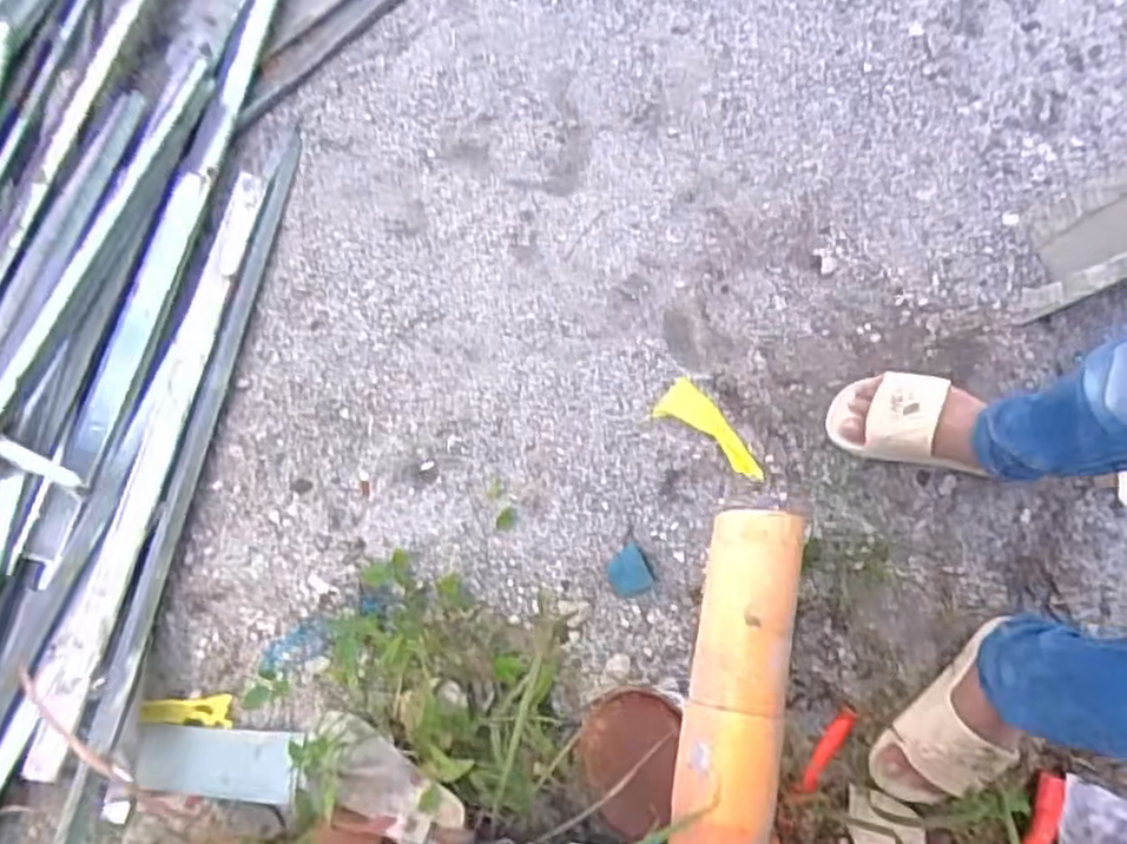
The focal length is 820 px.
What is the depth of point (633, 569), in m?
1.059
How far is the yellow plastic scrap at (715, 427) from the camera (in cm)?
110.7
